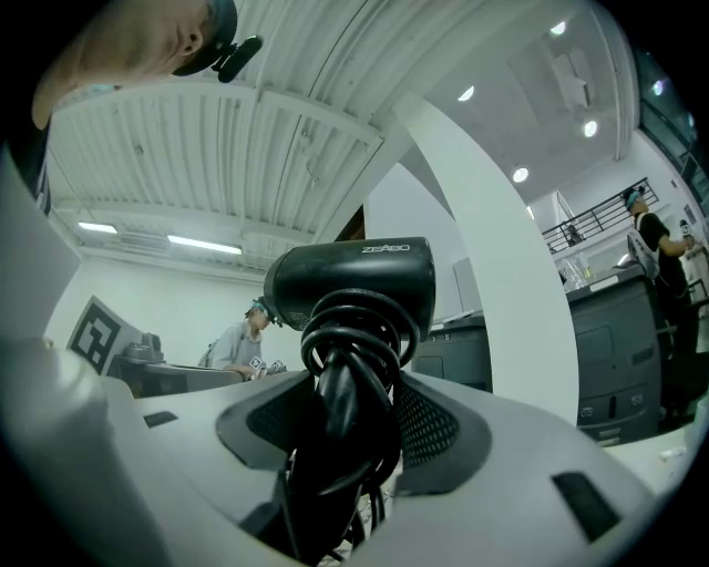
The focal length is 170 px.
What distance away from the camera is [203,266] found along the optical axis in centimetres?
254.3

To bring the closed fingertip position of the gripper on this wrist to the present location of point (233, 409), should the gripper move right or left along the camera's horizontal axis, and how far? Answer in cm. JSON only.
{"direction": "left", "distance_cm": 4.1}

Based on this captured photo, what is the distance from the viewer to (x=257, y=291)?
119.17 inches

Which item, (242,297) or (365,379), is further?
(242,297)

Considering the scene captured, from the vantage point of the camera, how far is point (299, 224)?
2218 millimetres

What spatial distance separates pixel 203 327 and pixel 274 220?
7.391 feet

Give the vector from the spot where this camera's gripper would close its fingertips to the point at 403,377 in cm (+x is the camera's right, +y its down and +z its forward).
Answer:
(3.8, 0.2, -1.4)

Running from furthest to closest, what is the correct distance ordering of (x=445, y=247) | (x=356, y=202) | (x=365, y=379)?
(x=445, y=247)
(x=356, y=202)
(x=365, y=379)

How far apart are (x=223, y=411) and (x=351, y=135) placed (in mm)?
1568

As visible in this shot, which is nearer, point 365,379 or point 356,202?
point 365,379

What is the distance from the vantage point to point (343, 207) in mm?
1699

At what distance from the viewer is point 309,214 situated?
2.06m

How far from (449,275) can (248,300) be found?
3375 mm

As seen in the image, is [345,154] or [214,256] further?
[214,256]

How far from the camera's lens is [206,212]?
1.70m

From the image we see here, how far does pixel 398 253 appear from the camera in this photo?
0.332 feet

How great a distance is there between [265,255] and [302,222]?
44.90 inches

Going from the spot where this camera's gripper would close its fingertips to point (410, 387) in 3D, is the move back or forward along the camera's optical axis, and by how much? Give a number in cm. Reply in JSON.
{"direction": "back", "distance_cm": 2.5}

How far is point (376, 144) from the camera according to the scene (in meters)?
1.07

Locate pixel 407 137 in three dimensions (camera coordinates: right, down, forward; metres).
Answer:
(0.406, -1.140, 0.988)

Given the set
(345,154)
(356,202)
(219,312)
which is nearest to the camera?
(345,154)

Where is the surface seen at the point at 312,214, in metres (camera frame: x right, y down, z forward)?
(-0.537, -0.962, 2.062)

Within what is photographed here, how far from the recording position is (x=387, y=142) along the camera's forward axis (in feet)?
3.42

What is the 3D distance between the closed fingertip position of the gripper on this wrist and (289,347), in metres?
3.48

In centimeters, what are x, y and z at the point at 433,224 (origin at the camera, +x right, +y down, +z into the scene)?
(115.0, -90.8, 218.5)

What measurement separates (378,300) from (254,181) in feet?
7.03

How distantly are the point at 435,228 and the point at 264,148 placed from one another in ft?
7.50
